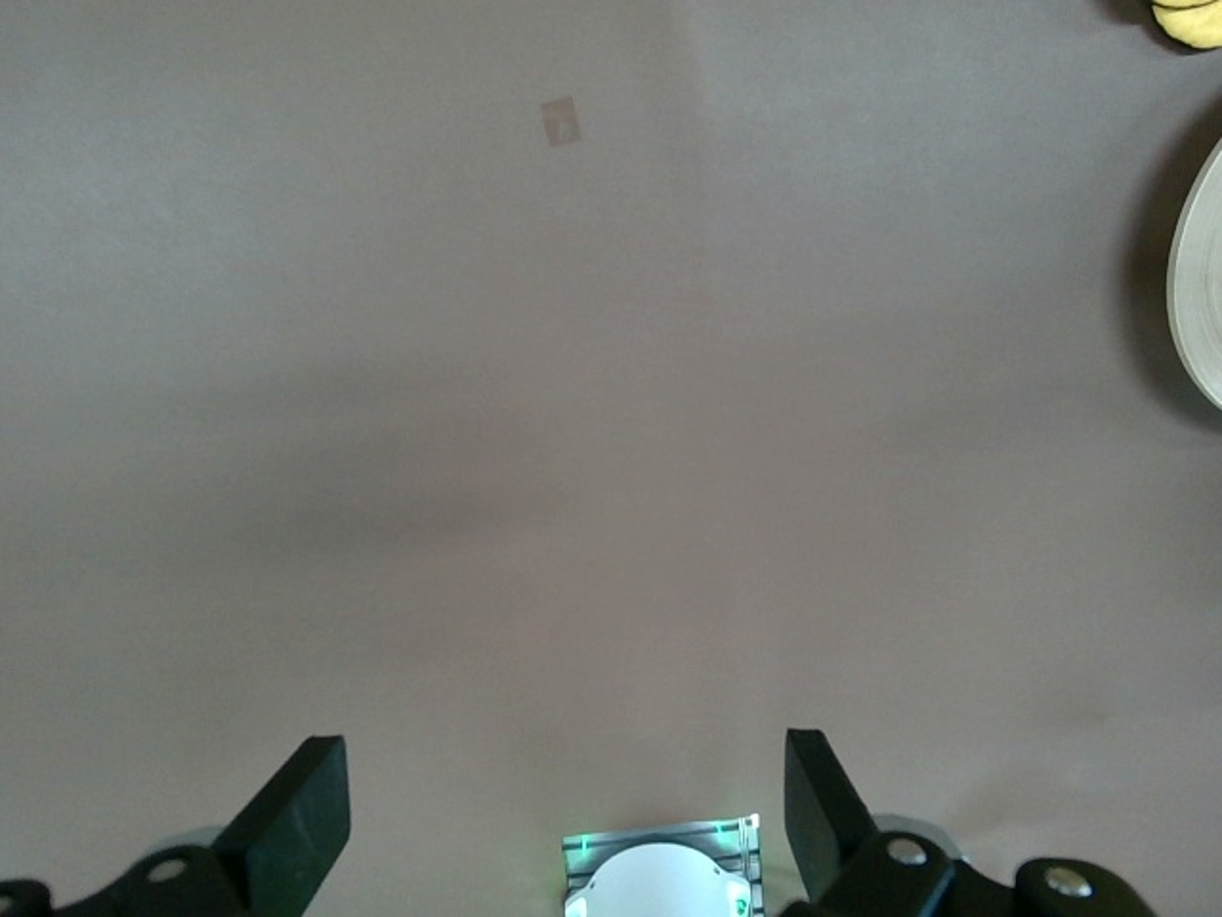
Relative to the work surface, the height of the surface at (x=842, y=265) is 0 cm.
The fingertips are 44 cm off the work surface.
